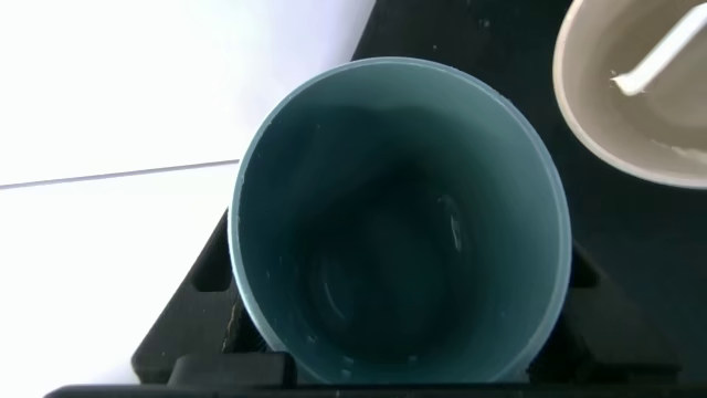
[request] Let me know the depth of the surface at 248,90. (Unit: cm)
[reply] about 32.0 cm
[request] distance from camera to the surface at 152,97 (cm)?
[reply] about 29.9 cm
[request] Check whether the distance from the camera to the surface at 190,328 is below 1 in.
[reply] no
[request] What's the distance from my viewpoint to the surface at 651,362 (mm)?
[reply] about 64 mm
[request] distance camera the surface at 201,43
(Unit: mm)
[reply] about 285 mm
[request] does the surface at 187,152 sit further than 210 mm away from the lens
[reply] yes
